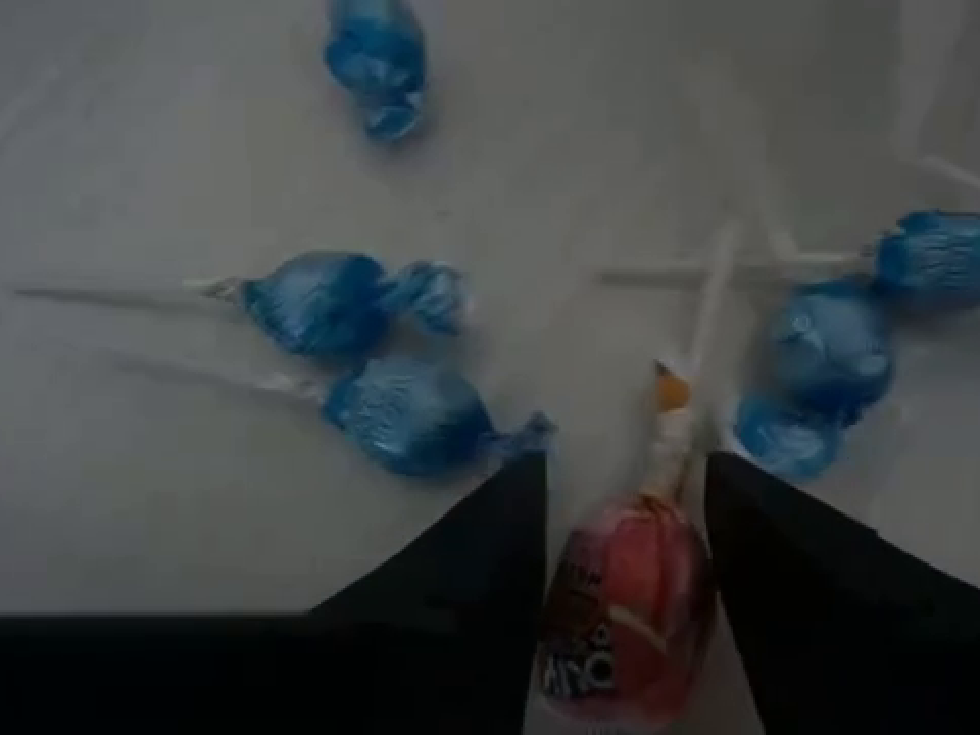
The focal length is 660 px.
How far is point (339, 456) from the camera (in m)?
0.119
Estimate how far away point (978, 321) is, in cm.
13.3
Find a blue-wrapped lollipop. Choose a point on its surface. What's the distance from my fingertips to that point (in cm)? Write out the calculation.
Where the fingertips would meet: at (636, 489), depth ≈ 11.0 cm
Blue-wrapped lollipop: at (376, 37), depth ≈ 13.0 cm
Forward = object depth − fingertip depth = 13.0 − 11.0 = 2.0 cm
Right of the fingertips ≈ -5.0 cm
Down from the fingertips ≈ -8.6 cm
Total distance = √(forward² + right² + down²) = √(2.0² + (-5.0)² + (-8.6)²) = 10.1 cm
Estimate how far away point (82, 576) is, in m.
0.112
